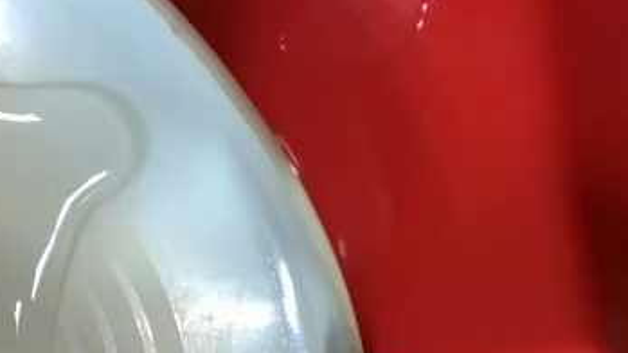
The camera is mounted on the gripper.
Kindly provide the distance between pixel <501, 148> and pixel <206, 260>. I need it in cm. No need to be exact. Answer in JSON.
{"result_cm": 5}

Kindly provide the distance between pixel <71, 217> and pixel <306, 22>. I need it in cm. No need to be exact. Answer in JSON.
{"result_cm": 5}

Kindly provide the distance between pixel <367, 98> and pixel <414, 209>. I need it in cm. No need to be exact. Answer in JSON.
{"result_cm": 2}

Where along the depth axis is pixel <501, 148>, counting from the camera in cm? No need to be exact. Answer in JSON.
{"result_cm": 8}

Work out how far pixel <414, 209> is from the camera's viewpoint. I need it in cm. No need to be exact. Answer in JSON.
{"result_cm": 9}

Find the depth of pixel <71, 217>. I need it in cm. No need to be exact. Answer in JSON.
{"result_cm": 10}

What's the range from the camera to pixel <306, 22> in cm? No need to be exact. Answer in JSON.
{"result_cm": 8}

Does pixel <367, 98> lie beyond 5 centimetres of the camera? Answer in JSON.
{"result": true}

